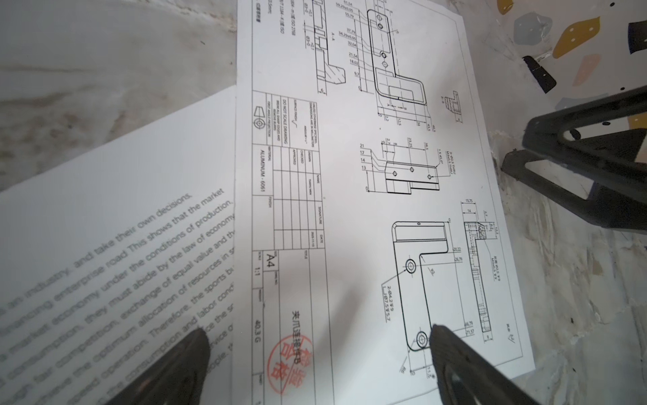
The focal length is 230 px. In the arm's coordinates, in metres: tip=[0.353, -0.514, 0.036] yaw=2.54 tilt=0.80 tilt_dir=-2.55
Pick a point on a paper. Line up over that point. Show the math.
Paper: pixel (118, 228)
Spot straight below the gripper: (302, 333)
Gap right in the picture ≈ -0.082 m
Gap up in the picture ≈ 0.044 m
Picture right, in the arm's axes = (cos(yaw), sin(yaw)) = (cos(2.54), sin(2.54)) = (-0.824, 0.566)
Picture up, in the arm's axes = (-sin(yaw), cos(yaw)) = (-0.566, -0.824)
Move = gap right · picture right + gap up · picture up = -0.082 · (-0.824, 0.566) + 0.044 · (-0.566, -0.824) = (0.043, -0.083) m
New position = tip + move = (0.353, -0.514) + (0.043, -0.083) = (0.396, -0.597) m
Distance to move = √(0.043² + (-0.083)²) = 0.093 m
Lined up before the move (within 0.02 m)? 0.093 ≥ 0.02, so no
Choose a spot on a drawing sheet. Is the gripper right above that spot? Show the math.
Drawing sheet: pixel (374, 252)
Spot straight below the gripper: (302, 333)
Gap right in the picture ≈ 0.043 m
Gap up in the picture ≈ 0.038 m
Picture right, in the arm's axes = (cos(yaw), sin(yaw)) = (cos(2.54), sin(2.54)) = (-0.824, 0.566)
Picture up, in the arm's axes = (-sin(yaw), cos(yaw)) = (-0.566, -0.824)
Move = gap right · picture right + gap up · picture up = 0.043 · (-0.824, 0.566) + 0.038 · (-0.566, -0.824) = (-0.057, -0.007) m
New position = tip + move = (0.353, -0.514) + (-0.057, -0.007) = (0.296, -0.521) m
Distance to move = √((-0.057)² + (-0.007)²) = 0.057 m
Lined up (within 0.02 m)? 0.057 ≥ 0.02, so no
